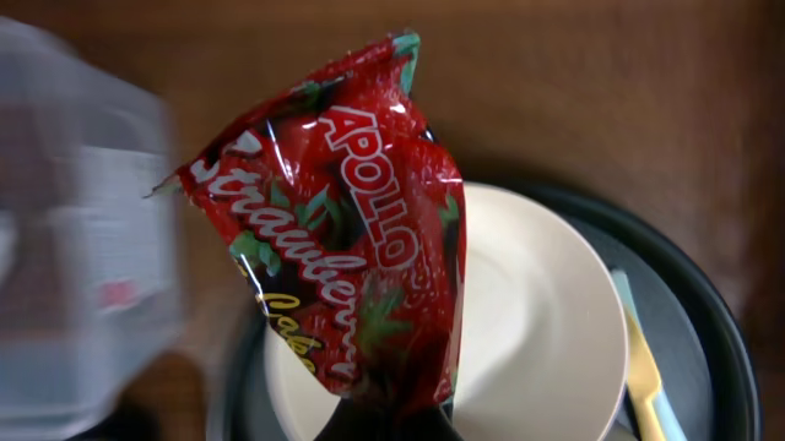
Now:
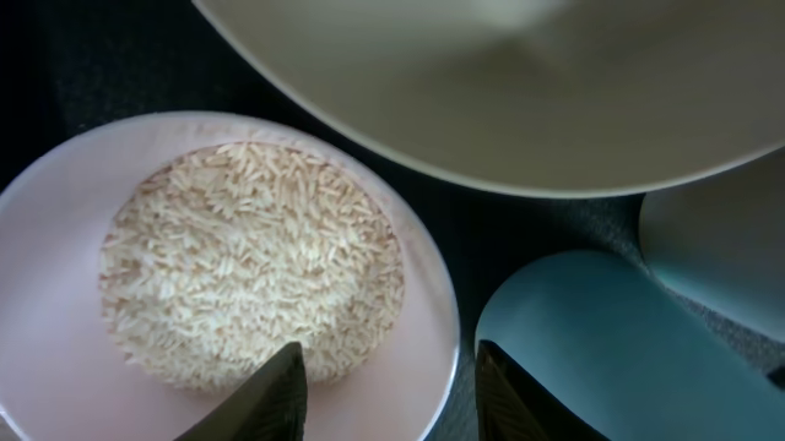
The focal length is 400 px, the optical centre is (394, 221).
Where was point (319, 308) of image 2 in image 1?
out of view
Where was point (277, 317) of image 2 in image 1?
out of view
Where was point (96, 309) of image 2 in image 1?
out of view
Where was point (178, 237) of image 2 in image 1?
out of view
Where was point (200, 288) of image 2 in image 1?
out of view
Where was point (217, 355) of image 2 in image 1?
out of view
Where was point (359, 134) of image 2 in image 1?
out of view
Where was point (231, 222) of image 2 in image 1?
out of view
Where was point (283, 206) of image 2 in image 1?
out of view
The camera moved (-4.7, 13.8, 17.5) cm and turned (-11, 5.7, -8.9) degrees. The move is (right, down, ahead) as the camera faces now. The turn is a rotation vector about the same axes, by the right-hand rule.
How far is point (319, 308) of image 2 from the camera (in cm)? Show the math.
In image 1: out of view, so can't triangulate
Depth by eye: about 13.0 cm
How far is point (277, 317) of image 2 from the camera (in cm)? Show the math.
In image 1: out of view, so can't triangulate
Depth by eye: about 12.9 cm
